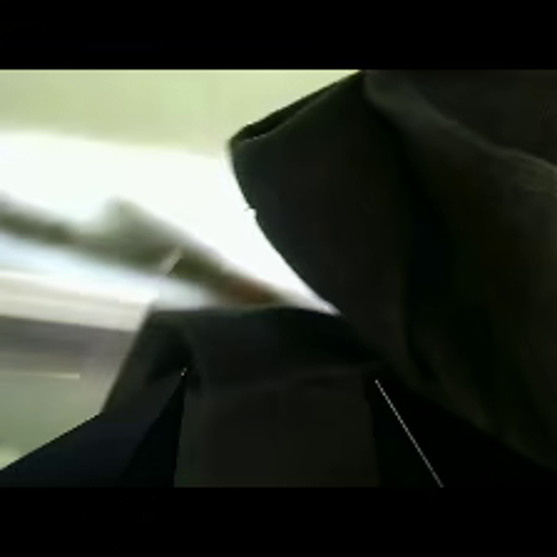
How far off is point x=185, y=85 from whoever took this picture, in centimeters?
Looking through the camera, point x=185, y=85 is about 20.0 cm away.
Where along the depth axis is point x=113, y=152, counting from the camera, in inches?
From the viewpoint of this photo, point x=113, y=152 is 8.1 in away.
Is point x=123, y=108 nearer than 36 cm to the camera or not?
Yes
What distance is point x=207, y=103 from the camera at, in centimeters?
The distance from the camera to point x=207, y=103 is 20.3 cm.
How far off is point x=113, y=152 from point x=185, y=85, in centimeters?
The direct distance between point x=185, y=85 and point x=113, y=152 works out to 3.4 cm.
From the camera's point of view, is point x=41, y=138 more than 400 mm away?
No
